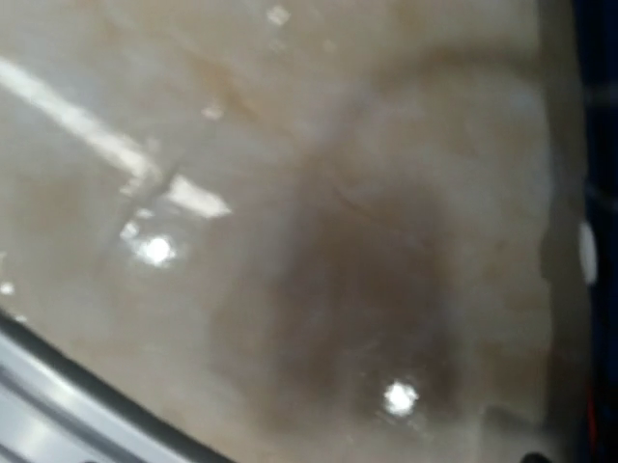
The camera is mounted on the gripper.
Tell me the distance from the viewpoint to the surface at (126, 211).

around 118 millimetres

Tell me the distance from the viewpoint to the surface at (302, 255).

around 117 millimetres

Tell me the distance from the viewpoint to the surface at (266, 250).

around 118 millimetres

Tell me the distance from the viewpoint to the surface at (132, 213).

around 118 millimetres

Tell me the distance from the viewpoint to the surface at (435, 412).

around 126 millimetres

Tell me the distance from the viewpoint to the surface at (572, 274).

around 113 millimetres

